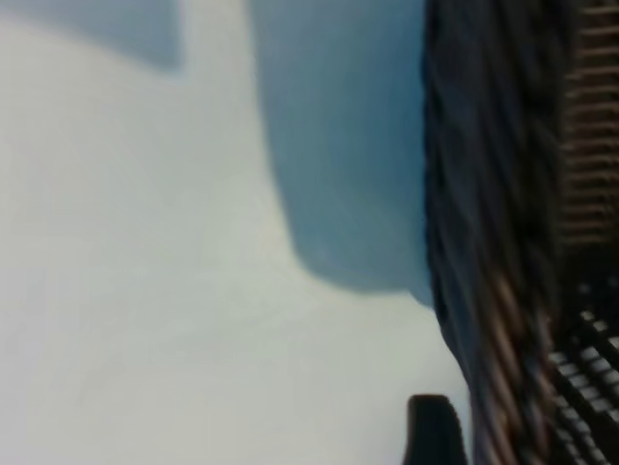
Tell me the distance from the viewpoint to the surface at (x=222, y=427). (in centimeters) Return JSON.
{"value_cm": 20.0}

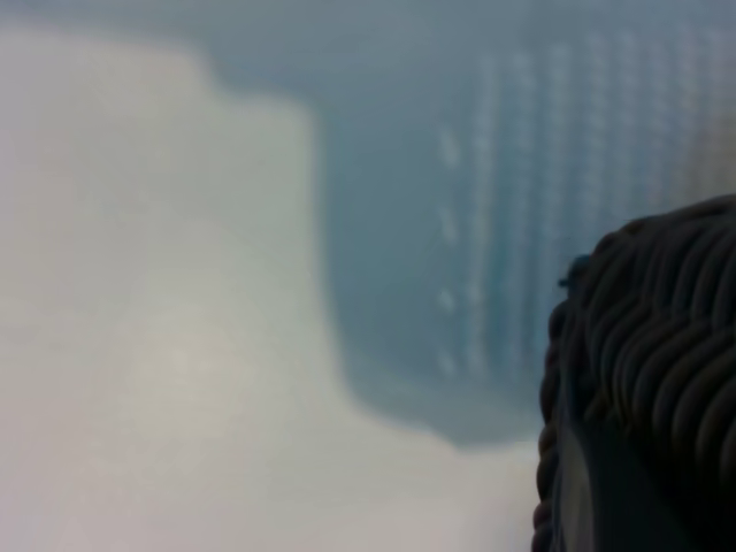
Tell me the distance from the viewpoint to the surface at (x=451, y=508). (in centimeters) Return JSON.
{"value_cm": 18.5}

